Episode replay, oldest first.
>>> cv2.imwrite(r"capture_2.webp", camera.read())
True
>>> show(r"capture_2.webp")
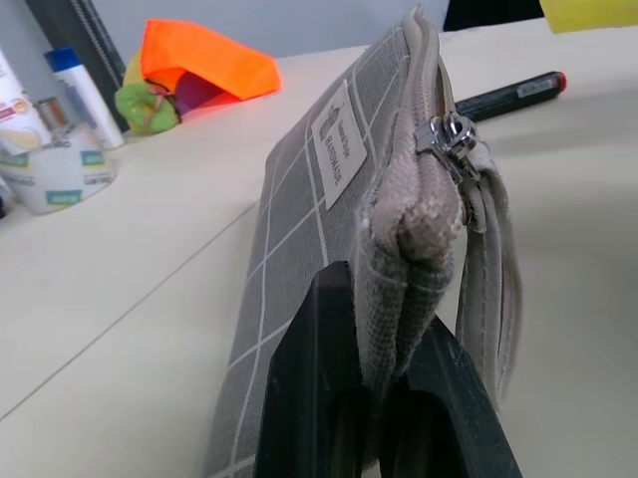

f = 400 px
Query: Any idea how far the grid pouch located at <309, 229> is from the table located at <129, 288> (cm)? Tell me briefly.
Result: About 14.9 cm apart.
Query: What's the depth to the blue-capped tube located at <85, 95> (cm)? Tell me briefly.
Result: About 50.1 cm from the camera.
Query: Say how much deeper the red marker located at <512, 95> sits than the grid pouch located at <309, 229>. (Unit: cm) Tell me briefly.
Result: The gap is 13.9 cm.
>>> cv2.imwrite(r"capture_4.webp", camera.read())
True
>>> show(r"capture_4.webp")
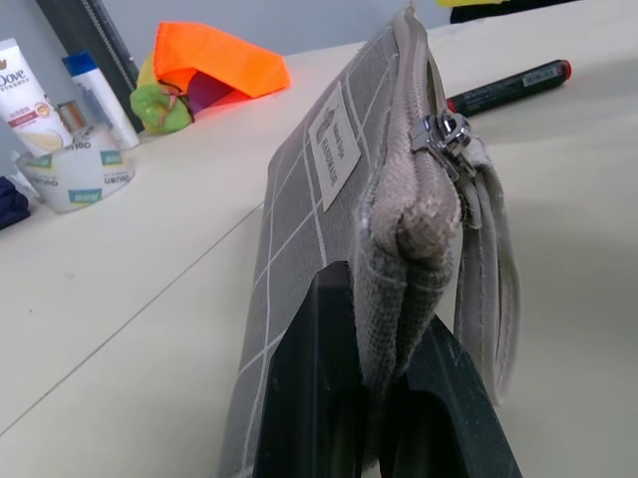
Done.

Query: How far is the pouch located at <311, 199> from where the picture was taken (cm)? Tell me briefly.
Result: It's about 15.8 cm away.
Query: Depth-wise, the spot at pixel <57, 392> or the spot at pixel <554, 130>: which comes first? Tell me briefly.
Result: The spot at pixel <57, 392> is nearer.
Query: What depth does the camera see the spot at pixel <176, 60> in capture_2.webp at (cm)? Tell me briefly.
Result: 52.7 cm or so.
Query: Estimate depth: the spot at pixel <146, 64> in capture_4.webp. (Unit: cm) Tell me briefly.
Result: Depth: 56.6 cm.
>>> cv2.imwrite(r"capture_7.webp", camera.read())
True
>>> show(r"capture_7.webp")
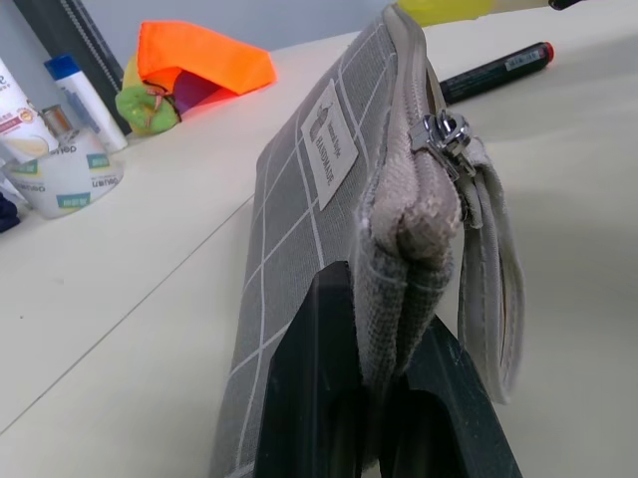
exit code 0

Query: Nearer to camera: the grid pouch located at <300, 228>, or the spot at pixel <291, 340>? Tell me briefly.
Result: The spot at pixel <291, 340> is closer to the camera.
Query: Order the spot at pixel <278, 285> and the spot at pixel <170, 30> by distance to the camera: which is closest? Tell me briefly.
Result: Should be the spot at pixel <278, 285>.
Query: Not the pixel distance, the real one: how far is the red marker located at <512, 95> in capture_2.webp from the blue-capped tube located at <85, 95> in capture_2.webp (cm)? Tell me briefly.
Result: The distance is about 49.5 cm.
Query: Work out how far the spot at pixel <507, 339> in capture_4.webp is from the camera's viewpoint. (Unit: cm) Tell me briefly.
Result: Roughly 12.5 cm from the viewpoint.
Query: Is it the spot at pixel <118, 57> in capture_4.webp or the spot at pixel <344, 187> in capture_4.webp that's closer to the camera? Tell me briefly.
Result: Pretty sure it's the spot at pixel <344, 187> in capture_4.webp.
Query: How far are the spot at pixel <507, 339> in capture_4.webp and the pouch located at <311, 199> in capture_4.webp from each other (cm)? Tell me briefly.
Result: About 8.5 cm.
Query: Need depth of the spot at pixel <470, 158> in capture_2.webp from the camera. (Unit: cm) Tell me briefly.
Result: Around 8.8 cm.
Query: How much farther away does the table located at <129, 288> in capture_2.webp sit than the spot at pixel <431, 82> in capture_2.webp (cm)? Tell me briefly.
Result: Just about 14.0 cm.
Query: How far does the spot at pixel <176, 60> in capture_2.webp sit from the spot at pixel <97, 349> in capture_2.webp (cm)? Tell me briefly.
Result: About 44.9 cm apart.
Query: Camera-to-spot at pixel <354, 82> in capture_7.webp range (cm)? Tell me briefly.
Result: 15.4 cm or so.
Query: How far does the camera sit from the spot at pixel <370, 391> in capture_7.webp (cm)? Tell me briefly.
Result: Maybe 6.2 cm.
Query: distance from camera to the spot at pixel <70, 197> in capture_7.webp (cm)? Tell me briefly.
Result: Around 40.7 cm.
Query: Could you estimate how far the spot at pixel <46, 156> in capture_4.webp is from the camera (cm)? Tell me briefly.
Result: It's about 39.8 cm away.
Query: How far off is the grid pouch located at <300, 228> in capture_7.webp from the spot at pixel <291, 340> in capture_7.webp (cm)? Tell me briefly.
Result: Approximately 9.0 cm.
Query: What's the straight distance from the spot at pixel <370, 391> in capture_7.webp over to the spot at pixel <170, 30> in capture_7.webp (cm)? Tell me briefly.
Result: About 66.6 cm.
